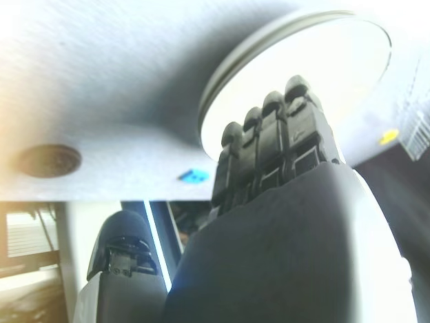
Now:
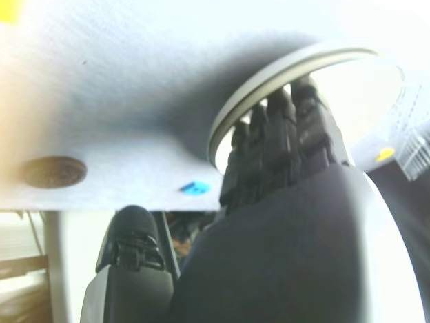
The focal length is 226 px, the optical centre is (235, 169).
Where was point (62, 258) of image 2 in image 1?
[73, 253]
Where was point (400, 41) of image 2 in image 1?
[391, 8]
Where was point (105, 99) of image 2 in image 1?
[89, 82]
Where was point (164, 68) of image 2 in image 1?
[143, 46]
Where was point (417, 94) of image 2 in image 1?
[418, 68]
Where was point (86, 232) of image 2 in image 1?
[94, 226]
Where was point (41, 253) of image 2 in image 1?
[52, 248]
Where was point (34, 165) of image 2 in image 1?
[30, 153]
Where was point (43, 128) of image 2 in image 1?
[32, 115]
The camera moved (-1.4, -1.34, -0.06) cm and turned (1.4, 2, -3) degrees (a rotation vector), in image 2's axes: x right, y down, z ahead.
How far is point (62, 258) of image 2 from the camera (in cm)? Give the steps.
In image 1: (73, 253)
Lens distortion: small
Without the rotation = (73, 253) rotated by (-1.4, -2, 3) degrees = (55, 253)
Shift in x = 55 − 62 = -7 px, too small to triangulate
Depth ≈ 48.7 cm
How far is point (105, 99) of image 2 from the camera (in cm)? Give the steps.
In image 1: (89, 82)
Lens distortion: small
Without the rotation = (89, 82) rotated by (-1.4, -2, 3) degrees = (84, 79)
Shift in x = 84 − 105 = -21 px
Pixels from centre = 84 − 235 = -151 px
Depth = (focal length × move right − pixels from centre × move ahead) / shift = (226 × (-1.4) − (-151) × (-0.06)) / (-21) = (-316.4 − 9.06) / (-21) = -325.46 / (-21) = 15.5 cm
